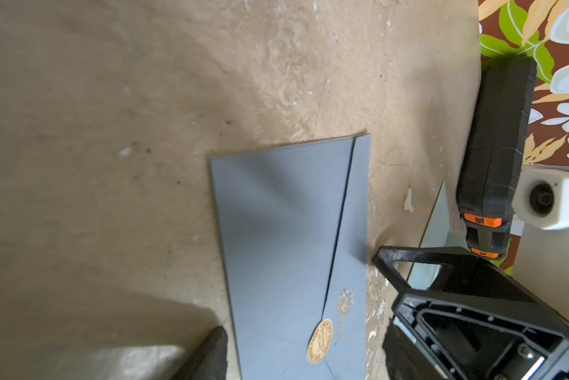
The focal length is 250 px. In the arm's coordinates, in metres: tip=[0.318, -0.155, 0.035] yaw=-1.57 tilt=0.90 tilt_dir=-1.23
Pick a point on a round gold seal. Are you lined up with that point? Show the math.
Round gold seal: pixel (320, 343)
Where the gripper would land if lowered vertically: (263, 310)
Gap right in the image ~ 0.042 m
Gap up in the image ~ -0.044 m
Image right, in the arm's axes = (cos(yaw), sin(yaw)) = (cos(-1.57), sin(-1.57)) = (0.001, -1.000)
Image up, in the arm's axes = (-sin(yaw), cos(yaw)) = (1.000, 0.001)
Move = gap right * image right + gap up * image up = 0.042 * (0.001, -1.000) + (-0.044) * (1.000, 0.001) = (-0.044, -0.042) m
Goal = tip + move = (0.318, -0.155) + (-0.044, -0.042) = (0.274, -0.197) m
Length of the move = sqrt((-0.044)**2 + (-0.042)**2) = 0.061 m
Lined up (within 0.02 m)? 0.061 >= 0.02, so no
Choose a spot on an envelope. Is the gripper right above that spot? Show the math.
Envelope: pixel (290, 193)
Where the gripper would land if lowered vertically: (263, 310)
Gap right in the image ~ 0.017 m
Gap up in the image ~ 0.048 m
Image right, in the arm's axes = (cos(yaw), sin(yaw)) = (cos(-1.57), sin(-1.57)) = (0.001, -1.000)
Image up, in the arm's axes = (-sin(yaw), cos(yaw)) = (1.000, 0.001)
Move = gap right * image right + gap up * image up = 0.017 * (0.001, -1.000) + 0.048 * (1.000, 0.001) = (0.048, -0.017) m
Goal = tip + move = (0.318, -0.155) + (0.048, -0.017) = (0.366, -0.172) m
Length of the move = sqrt(0.048**2 + (-0.017)**2) = 0.051 m
Lined up (within 0.02 m)? 0.051 >= 0.02, so no
